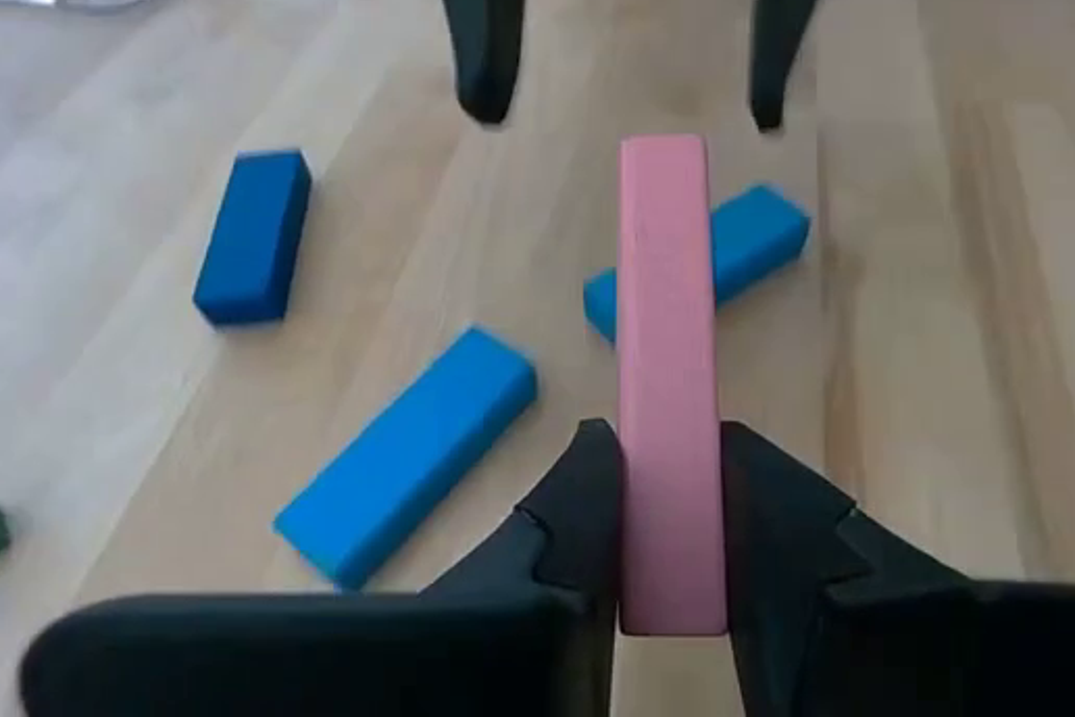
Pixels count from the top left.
length (the blue block at pixel (x=355, y=515)) (mm)	74
the blue block at pixel (x=355, y=515) width across (mm)	28
the pink bar at pixel (x=673, y=578) width across (mm)	14
the pink bar at pixel (x=673, y=578) longest dimension (mm)	75
